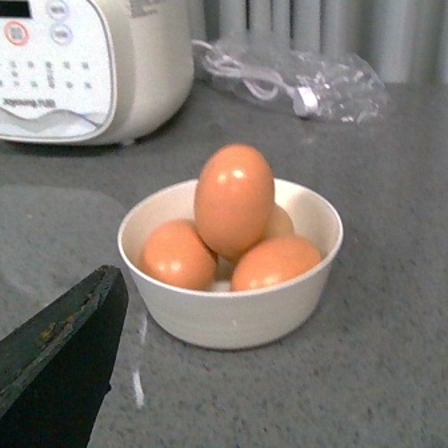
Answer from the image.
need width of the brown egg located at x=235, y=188 4.1 centimetres
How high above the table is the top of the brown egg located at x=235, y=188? 8.6 centimetres
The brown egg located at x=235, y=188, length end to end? 6.1 centimetres
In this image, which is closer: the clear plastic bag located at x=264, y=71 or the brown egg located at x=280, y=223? the brown egg
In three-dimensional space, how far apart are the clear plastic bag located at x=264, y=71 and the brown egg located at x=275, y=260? 38.8 centimetres
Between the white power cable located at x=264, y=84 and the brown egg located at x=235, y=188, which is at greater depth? the white power cable
